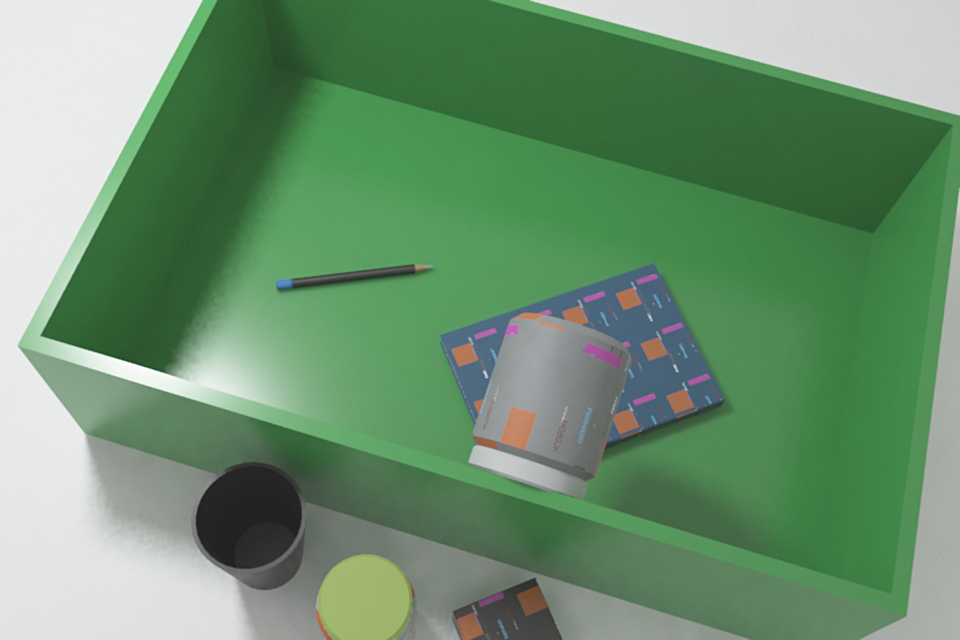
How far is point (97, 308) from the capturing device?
82.5cm

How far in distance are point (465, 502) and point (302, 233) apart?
335 millimetres

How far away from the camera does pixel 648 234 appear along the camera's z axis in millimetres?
1002

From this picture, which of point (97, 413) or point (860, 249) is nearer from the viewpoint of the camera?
point (97, 413)

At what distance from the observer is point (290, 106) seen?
1.042 m

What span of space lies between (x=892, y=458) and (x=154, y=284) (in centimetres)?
58.8

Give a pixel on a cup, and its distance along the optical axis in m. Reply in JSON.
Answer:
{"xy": [252, 524], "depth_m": 0.865}

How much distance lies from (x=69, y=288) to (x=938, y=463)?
0.695 m

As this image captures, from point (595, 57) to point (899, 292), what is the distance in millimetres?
307

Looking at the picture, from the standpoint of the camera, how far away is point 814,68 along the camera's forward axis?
43.28 inches

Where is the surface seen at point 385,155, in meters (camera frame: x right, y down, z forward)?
(-0.087, -0.151, 1.024)

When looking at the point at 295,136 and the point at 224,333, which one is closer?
the point at 224,333

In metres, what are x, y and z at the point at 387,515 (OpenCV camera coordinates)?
(-0.070, 0.148, 0.846)

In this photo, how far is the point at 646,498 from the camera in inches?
35.23

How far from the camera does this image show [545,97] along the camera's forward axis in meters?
0.982

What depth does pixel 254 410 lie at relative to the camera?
73.3 cm

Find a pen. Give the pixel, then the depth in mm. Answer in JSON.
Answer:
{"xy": [350, 276], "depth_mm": 959}

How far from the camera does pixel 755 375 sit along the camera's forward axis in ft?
3.108
